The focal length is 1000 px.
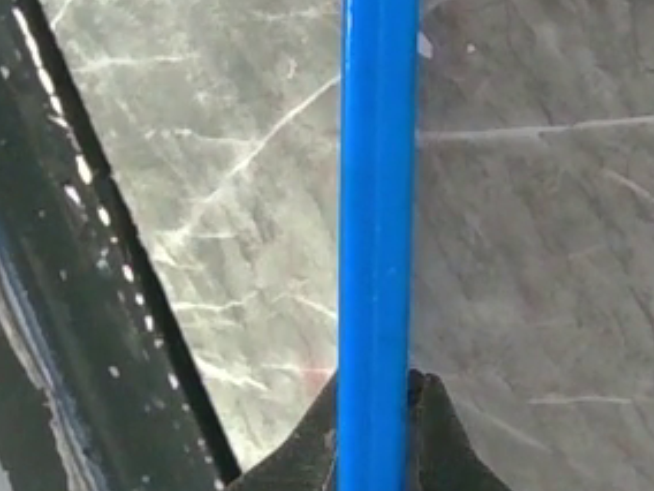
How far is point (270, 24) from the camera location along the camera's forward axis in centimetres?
31.1

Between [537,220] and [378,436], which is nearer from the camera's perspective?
[378,436]

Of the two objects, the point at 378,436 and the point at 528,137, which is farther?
the point at 528,137

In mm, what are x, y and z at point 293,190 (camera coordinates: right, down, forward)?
(-10, -17, 318)

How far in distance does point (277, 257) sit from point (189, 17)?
0.269 feet

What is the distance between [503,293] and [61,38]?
0.186 metres

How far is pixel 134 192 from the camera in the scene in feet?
1.178

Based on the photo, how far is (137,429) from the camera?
1.256 feet

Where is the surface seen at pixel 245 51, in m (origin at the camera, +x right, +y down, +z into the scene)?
(-0.025, -0.061, 0.319)

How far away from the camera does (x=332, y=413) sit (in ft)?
0.394

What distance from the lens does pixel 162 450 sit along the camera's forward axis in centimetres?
37.7

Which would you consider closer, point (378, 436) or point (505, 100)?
point (378, 436)

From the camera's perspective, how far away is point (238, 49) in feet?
1.049

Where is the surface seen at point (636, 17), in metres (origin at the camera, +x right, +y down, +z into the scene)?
(0.078, -0.057, 0.244)

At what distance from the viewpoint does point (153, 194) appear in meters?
0.354

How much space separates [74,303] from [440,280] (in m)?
0.160

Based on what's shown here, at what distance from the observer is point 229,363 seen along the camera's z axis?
35.0cm

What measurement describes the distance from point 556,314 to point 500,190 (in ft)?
0.124

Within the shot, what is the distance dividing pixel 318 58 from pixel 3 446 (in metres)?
0.229

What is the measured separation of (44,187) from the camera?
385 mm

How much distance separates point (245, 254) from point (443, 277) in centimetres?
7.5
